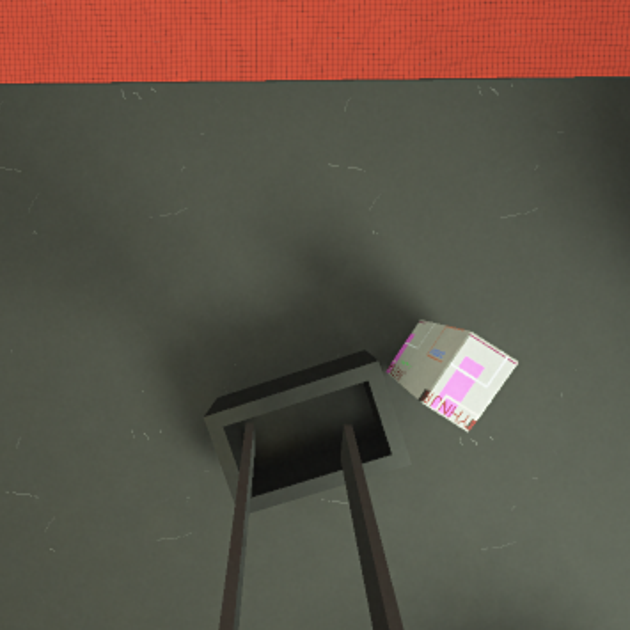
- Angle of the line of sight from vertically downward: 4 degrees
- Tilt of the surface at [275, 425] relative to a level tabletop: 0 degrees
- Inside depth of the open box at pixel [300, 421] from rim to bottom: 1.3 inches
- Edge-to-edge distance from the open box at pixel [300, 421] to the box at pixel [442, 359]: 0.3 inches
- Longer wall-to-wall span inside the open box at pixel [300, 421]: 3.1 inches
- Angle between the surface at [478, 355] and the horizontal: 0 degrees
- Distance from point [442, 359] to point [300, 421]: 3.8 inches
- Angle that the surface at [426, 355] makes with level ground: 90 degrees
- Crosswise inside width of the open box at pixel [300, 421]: 1.6 inches
